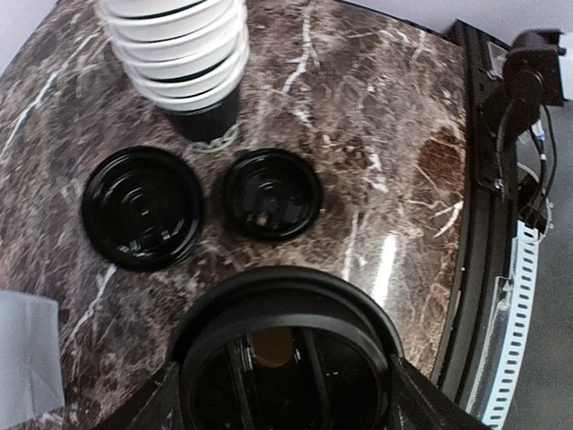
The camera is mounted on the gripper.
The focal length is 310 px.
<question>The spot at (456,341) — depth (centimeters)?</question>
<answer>About 25.7 cm from the camera.</answer>
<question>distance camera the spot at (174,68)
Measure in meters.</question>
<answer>Depth: 0.163 m.</answer>
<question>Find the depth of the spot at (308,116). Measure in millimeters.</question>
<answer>Maybe 314 mm.</answer>
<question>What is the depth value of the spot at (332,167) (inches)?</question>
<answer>Its depth is about 11.8 in.</answer>
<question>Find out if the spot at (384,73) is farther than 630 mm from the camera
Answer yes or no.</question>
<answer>No</answer>
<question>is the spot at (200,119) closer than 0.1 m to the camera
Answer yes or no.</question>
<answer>No</answer>
